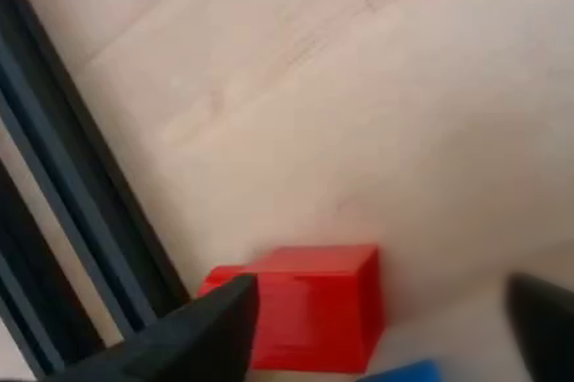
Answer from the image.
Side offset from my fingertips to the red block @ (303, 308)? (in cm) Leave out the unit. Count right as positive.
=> -2.0
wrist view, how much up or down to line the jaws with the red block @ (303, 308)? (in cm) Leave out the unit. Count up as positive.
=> -0.8
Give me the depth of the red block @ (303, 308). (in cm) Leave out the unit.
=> 11.9
